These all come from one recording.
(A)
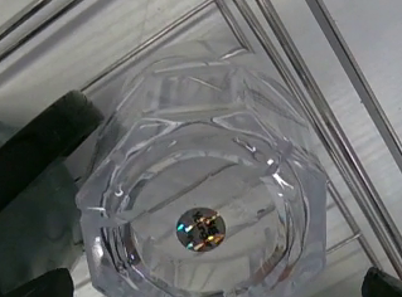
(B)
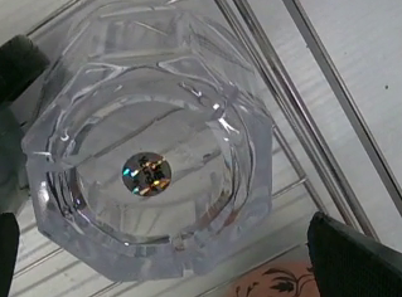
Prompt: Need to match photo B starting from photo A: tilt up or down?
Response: Down.

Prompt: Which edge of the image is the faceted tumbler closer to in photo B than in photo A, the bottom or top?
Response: Top.

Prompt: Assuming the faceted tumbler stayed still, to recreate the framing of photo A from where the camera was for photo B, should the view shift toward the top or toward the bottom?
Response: Toward the top.

